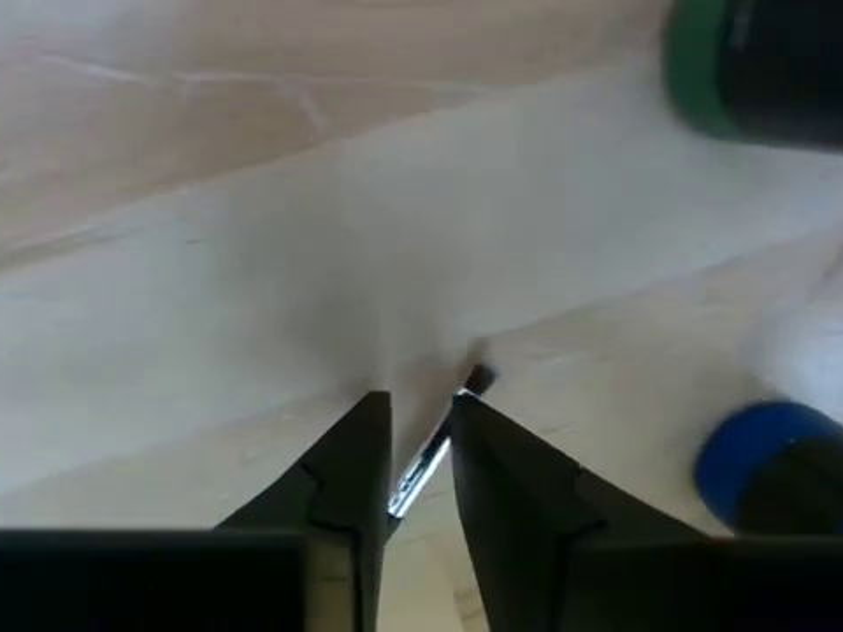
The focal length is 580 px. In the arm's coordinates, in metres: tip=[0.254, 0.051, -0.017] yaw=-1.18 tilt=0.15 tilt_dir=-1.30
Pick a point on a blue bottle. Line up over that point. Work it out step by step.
Blue bottle: pixel (791, 473)
Spot straight below the gripper: (422, 410)
Error right in the picture: about 0.075 m
Error up in the picture: about -0.013 m
Picture right, in the arm's axes = (cos(yaw), sin(yaw)) = (cos(-1.18), sin(-1.18)) = (0.381, -0.925)
Picture up, in the arm's axes = (-sin(yaw), cos(yaw)) = (0.925, 0.381)
Move = error right * picture right + error up * picture up = 0.075 * (0.381, -0.925) + (-0.013) * (0.925, 0.381) = (0.017, -0.074) m
Target = tip + move = (0.254, 0.051) + (0.017, -0.074) = (0.271, -0.023) m
Distance to move = sqrt(0.017^2 + (-0.074)^2) = 0.076 m
Lined up already (within 0.02 m)? 0.076 >= 0.02, so no
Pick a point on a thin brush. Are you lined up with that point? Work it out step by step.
Thin brush: pixel (420, 473)
Spot straight below the gripper: (422, 410)
Error right in the picture: about 0.000 m
Error up in the picture: about -0.015 m
Picture right, in the arm's axes = (cos(yaw), sin(yaw)) = (cos(-1.18), sin(-1.18)) = (0.381, -0.925)
Picture up, in the arm's axes = (-sin(yaw), cos(yaw)) = (0.925, 0.381)
Move = error right * picture right + error up * picture up = 0.000 * (0.381, -0.925) + (-0.015) * (0.925, 0.381) = (-0.014, -0.006) m
Target = tip + move = (0.254, 0.051) + (-0.014, -0.006) = (0.240, 0.045) m
Distance to move = sqrt((-0.014)^2 + (-0.006)^2) = 0.015 m
Lined up (within 0.02 m)? 0.015 < 0.02, so yes
